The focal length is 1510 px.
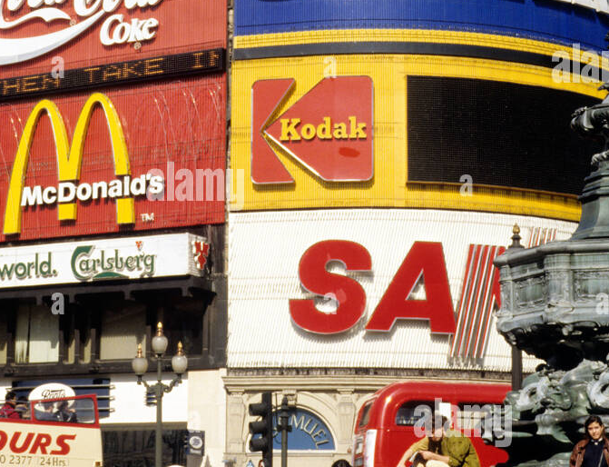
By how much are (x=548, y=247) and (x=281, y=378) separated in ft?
115

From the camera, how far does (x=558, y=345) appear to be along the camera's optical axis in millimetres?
17621

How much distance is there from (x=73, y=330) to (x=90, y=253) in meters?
3.51

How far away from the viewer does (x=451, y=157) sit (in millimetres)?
53067

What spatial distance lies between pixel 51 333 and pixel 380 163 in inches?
562

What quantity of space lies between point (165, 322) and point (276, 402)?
5.48 meters

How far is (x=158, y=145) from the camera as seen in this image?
54283 mm

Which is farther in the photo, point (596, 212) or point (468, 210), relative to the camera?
point (468, 210)

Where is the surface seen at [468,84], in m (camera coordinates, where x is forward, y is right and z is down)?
(53.48, 5.76, -5.25)

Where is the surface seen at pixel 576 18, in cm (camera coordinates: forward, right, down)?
(5626, 999, -790)

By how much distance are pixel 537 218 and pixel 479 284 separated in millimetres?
3578

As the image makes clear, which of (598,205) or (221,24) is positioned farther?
(221,24)

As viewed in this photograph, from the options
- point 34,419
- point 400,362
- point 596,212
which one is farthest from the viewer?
point 400,362

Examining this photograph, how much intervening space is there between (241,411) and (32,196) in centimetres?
1197

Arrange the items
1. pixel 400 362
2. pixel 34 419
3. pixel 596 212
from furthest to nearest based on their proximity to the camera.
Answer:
1. pixel 400 362
2. pixel 34 419
3. pixel 596 212

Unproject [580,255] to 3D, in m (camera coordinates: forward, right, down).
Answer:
(17.29, 3.11, 0.25)

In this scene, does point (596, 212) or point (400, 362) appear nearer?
point (596, 212)

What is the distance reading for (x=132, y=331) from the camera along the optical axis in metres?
55.2

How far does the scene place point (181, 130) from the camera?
178ft

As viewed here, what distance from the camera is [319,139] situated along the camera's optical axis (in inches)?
2091

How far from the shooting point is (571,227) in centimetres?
5519

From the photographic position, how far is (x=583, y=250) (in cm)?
1723

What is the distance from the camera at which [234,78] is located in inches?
2118
